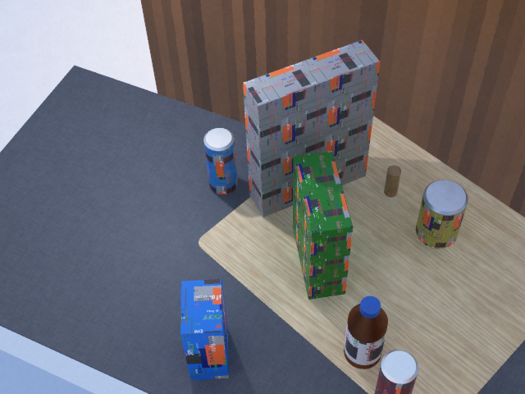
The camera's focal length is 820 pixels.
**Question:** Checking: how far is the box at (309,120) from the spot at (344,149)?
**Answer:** About 14 centimeters.

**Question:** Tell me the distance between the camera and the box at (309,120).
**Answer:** 133 centimeters, roughly.

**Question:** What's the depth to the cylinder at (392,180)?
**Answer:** Approximately 146 centimeters.

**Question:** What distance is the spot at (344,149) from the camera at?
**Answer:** I'd say 143 centimeters.

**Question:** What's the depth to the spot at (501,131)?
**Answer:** I'd estimate 173 centimeters.

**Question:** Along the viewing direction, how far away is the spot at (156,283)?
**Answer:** 140 centimeters or so.

